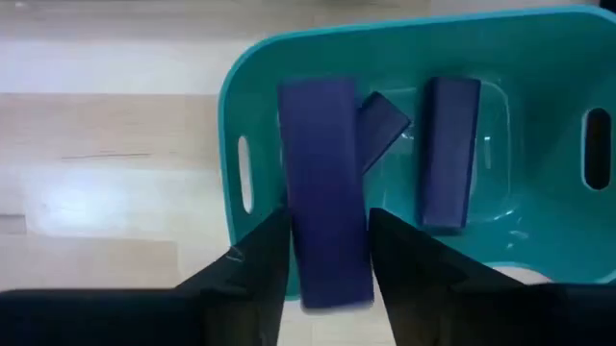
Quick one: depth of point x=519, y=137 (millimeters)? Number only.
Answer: 162
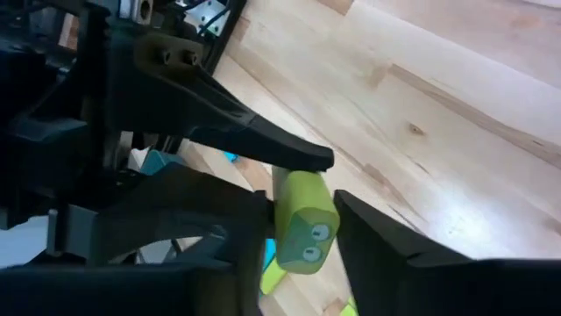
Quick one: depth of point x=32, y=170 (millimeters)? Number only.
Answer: 90
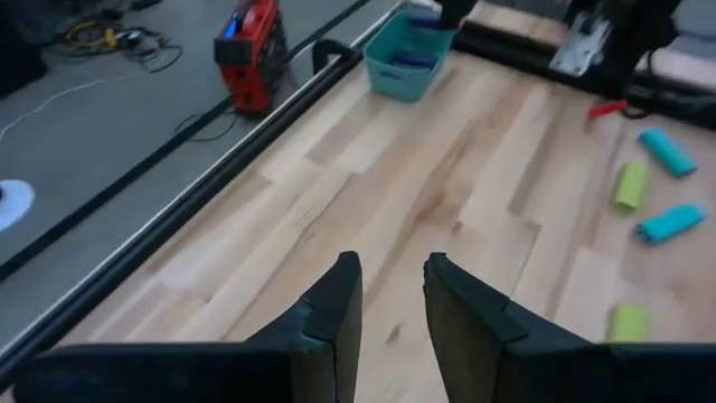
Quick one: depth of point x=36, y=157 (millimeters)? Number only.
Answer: 1687
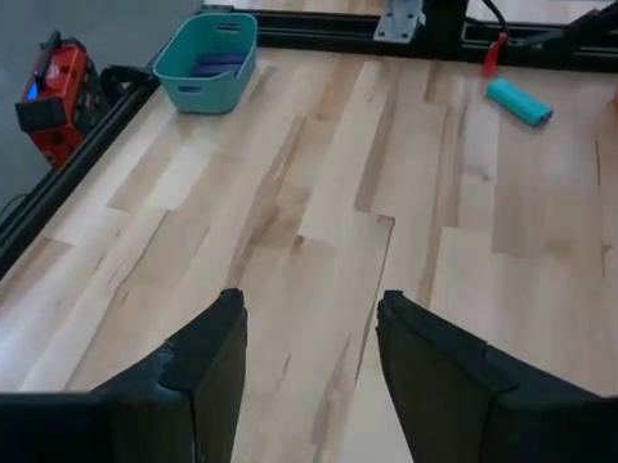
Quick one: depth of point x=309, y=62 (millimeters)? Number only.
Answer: 593
